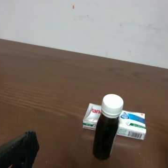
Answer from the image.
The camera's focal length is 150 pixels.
**Question:** How far does the camera sit from the white cap @ (112, 104) in centimetres? Reply in plain English.
**Answer:** 20.2 centimeters, roughly.

**Question:** Tell me how far into the scene the flat white box @ (130, 125) sits, measured from the camera. Use centimetres. Reply in plain English.
**Answer:** 27.3 centimeters, roughly.

**Question:** Which is farther from the spot the photo was taken from, the spot at (75, 97) or the spot at (101, 72)? Reply in plain English.
**Answer:** The spot at (101, 72) is the more distant one.

**Question:** what depth is the spot at (94, 49) at
Use centimetres. Reply in plain English.
**Answer:** Looks like 61.3 centimeters.

**Question:** Quick one: depth of the spot at (12, 46) in centimetres? Reply in plain English.
**Answer:** 64.6 centimeters.

**Question:** What distance separates the spot at (54, 21) from the camera in centimetres? Reply in plain English.
**Answer:** Approximately 59.9 centimeters.

**Question:** Which is nearer to the camera, would you say: the spot at (135, 155) or the spot at (85, 43)? Reply in plain English.
**Answer:** The spot at (135, 155) is closer.

**Question:** What is the distance between the flat white box @ (130, 125) and the spot at (12, 46), measured point to point in centimetres? Reply in plain English.
**Answer:** 57.1 centimeters

